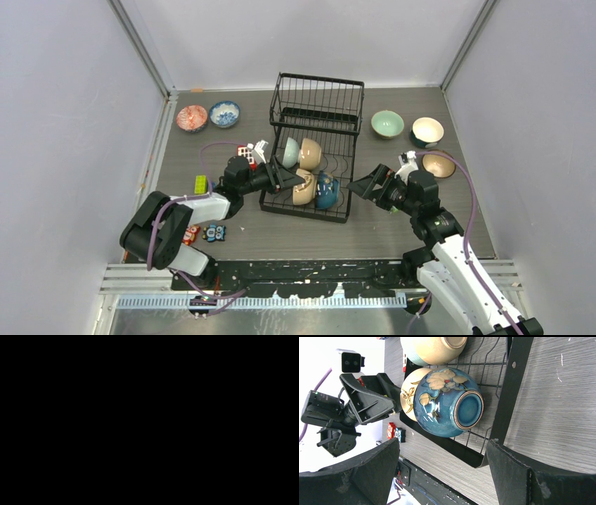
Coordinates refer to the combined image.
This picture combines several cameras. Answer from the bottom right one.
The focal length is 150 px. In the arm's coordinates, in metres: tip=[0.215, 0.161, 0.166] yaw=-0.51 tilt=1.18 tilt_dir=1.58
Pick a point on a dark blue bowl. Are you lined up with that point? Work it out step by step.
Dark blue bowl: at (446, 407)
Where the gripper would land if lowered vertically: (515, 437)
Gap right in the image ≈ -0.045 m
Gap up in the image ≈ 0.044 m
Image right, in the arm's axes = (cos(yaw), sin(yaw)) = (cos(-0.51), sin(-0.51)) = (0.873, -0.488)
Image up, in the arm's axes = (-sin(yaw), cos(yaw)) = (0.488, 0.873)
Move = gap right * image right + gap up * image up = -0.045 * (0.873, -0.488) + 0.044 * (0.488, 0.873) = (-0.018, 0.060) m
Target = tip + move = (0.215, 0.161) + (-0.018, 0.060) = (0.197, 0.221) m
Distance to move = sqrt((-0.018)^2 + 0.060^2) = 0.063 m
Lined up (within 0.02 m)? 0.063 >= 0.02, so no
